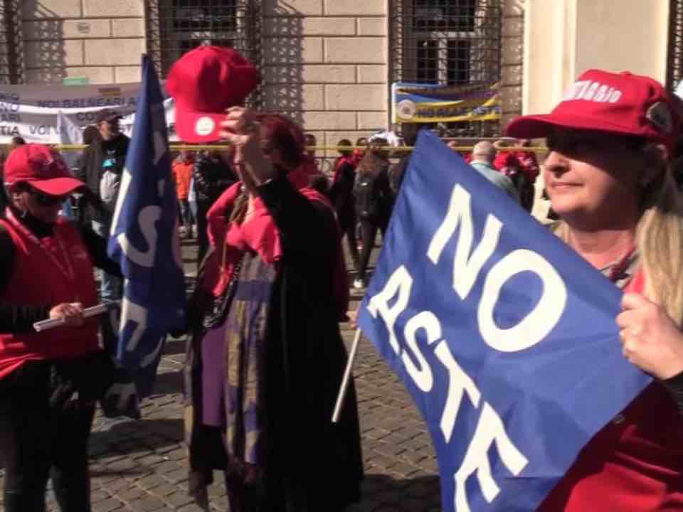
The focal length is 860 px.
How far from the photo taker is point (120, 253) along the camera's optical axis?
9.48ft

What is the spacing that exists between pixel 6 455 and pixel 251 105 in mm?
10849

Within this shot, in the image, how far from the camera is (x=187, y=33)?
14.0 m

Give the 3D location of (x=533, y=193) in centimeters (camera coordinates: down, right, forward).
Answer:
(-86, 264, 1172)

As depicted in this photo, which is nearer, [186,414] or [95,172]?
[186,414]

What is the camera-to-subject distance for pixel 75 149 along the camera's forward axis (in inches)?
469

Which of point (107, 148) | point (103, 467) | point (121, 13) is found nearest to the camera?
point (103, 467)

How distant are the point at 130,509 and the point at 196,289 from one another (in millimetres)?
1369

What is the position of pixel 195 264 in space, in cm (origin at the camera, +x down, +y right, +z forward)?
(12, -191, 1134)

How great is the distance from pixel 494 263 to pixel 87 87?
11.8 meters

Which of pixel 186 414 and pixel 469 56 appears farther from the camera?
pixel 469 56

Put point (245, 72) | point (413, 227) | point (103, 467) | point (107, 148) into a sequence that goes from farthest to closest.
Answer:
1. point (107, 148)
2. point (103, 467)
3. point (245, 72)
4. point (413, 227)

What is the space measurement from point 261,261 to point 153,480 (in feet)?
6.16

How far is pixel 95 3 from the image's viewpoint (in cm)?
1364

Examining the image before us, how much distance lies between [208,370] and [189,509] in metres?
1.22

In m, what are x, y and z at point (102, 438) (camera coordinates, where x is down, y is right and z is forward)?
(1.01, -1.33, 4.81)

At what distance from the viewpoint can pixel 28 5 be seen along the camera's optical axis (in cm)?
1377

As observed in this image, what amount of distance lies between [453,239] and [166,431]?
11.4 feet

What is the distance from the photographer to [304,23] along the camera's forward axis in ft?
44.0

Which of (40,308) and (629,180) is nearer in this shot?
(629,180)

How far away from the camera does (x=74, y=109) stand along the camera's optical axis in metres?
12.6

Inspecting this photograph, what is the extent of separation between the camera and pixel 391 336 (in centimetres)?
202

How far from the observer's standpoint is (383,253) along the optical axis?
7.05 feet
